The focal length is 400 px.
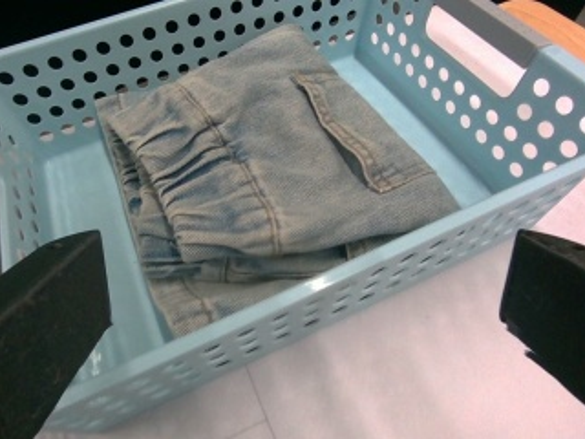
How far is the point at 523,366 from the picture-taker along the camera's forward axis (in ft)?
0.655

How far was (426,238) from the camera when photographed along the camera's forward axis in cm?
14.5

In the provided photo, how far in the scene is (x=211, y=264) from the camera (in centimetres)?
19.9

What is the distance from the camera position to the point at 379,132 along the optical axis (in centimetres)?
23.1

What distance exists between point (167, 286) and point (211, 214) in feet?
0.172

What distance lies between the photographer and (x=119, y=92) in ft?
0.873

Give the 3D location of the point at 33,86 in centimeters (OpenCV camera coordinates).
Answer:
(-16.0, -8.2, 23.4)

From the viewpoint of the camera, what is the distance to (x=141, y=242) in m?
0.198

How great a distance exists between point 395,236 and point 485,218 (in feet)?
0.146

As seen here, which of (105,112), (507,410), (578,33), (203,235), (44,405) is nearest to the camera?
(44,405)

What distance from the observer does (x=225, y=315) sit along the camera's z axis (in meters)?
0.173

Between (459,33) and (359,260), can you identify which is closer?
(359,260)

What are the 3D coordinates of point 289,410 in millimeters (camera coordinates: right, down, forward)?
(-2, 91, 189)

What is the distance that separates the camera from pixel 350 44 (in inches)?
12.72

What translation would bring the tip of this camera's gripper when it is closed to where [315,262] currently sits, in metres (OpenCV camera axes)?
(0.009, 0.014, 0.078)

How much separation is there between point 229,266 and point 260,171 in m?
0.050

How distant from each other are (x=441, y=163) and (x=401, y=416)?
0.159 meters

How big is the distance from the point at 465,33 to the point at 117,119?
29.8cm

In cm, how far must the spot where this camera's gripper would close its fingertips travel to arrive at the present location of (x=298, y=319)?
7.1

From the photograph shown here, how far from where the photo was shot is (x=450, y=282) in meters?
0.224

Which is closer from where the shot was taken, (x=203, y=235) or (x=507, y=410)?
(x=203, y=235)

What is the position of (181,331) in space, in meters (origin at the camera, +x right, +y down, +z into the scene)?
(-0.047, 0.048, 0.165)

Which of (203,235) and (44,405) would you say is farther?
(203,235)

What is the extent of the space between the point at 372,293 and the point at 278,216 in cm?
6.2

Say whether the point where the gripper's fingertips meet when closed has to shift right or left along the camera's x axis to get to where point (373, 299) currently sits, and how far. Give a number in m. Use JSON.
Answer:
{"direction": "right", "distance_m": 0.040}

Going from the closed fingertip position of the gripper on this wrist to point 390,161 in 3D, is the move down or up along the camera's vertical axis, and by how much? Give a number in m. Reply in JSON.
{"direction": "up", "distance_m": 0.038}

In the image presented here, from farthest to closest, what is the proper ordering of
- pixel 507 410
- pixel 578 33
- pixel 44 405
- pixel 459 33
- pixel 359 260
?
pixel 578 33 → pixel 459 33 → pixel 507 410 → pixel 359 260 → pixel 44 405
